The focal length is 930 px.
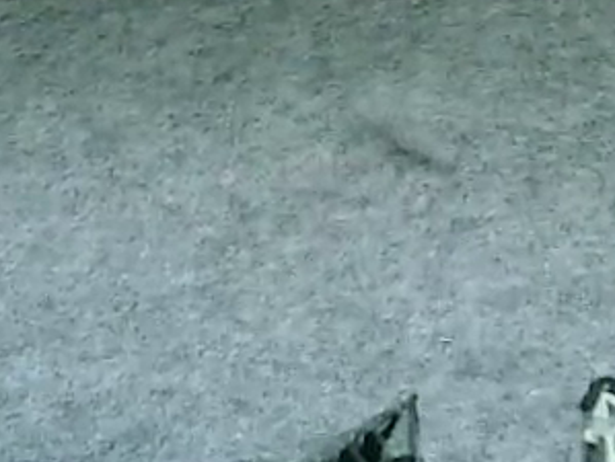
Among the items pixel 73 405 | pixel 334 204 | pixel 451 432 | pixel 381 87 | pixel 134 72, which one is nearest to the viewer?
pixel 451 432

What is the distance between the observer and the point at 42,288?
10.79 inches

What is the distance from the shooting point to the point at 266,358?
242 mm

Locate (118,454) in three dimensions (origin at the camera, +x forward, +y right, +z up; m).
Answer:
(0.235, -0.046, -0.055)

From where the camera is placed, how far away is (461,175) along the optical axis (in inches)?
10.43

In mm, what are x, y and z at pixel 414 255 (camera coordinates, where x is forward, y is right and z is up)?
(251, 29, -7)

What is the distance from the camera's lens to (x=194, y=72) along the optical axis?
0.317 meters

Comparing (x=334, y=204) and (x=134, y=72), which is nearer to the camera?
(x=334, y=204)

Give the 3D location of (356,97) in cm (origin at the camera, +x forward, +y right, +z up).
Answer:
(29.4, 1.6, 4.2)

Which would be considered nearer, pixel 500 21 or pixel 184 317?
pixel 184 317

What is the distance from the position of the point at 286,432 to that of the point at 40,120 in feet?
0.485

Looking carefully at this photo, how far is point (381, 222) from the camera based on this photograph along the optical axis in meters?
0.261

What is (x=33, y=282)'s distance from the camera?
0.276 meters

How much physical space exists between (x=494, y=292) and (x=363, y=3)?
0.422 feet

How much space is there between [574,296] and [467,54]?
0.323 feet

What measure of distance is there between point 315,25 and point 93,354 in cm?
13.4

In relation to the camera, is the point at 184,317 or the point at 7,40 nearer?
the point at 184,317

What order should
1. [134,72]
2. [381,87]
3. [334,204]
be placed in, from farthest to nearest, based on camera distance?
[134,72], [381,87], [334,204]

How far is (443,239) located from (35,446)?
0.383 ft

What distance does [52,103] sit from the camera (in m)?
0.323

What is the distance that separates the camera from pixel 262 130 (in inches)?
11.58

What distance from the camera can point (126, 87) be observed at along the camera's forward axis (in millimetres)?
320

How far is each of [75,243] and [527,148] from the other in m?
0.134
